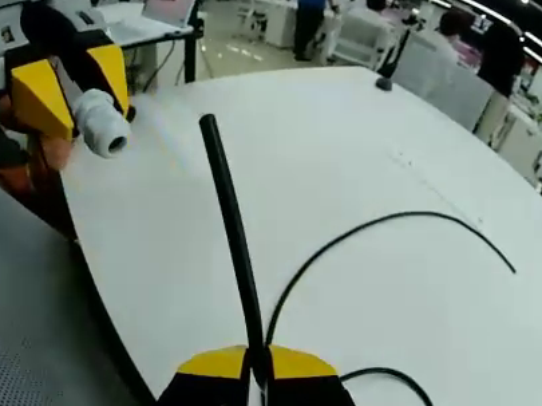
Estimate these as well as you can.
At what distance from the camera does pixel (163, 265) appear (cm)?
~29.9 centimeters

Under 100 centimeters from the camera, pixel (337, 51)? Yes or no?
No

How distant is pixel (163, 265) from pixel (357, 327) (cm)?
~23.2 centimeters

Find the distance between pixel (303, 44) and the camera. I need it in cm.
~333.4 centimeters

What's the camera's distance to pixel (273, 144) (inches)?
~20.4 inches

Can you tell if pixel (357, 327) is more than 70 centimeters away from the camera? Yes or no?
No

